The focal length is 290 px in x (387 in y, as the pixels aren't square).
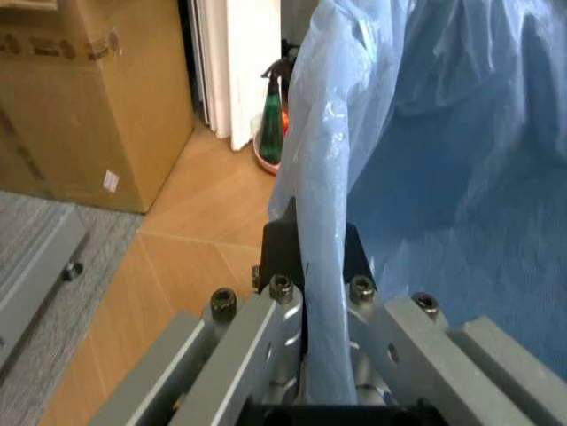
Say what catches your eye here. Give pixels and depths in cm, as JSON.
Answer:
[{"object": "blue bag", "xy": [425, 159], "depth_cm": 19.8}]

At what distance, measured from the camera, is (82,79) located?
0.559 meters

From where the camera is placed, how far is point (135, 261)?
0.654 meters

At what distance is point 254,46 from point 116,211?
19.52 inches

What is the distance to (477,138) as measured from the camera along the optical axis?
0.184 m

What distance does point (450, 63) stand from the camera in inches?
6.59

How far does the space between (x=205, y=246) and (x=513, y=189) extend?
0.598 meters

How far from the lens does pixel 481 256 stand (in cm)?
20.5

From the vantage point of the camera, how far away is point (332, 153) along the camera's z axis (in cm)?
9.2

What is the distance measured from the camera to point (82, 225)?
0.644m

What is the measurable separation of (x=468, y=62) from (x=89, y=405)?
24.28 inches

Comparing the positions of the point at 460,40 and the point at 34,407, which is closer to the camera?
the point at 460,40

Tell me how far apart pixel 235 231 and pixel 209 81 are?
0.374 m

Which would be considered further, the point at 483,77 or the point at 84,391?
the point at 84,391

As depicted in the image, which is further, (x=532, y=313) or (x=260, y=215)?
(x=260, y=215)

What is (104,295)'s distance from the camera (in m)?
0.604

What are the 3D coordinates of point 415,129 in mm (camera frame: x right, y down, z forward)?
(89, -42, 192)

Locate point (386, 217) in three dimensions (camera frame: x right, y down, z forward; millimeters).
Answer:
(81, 2, 221)
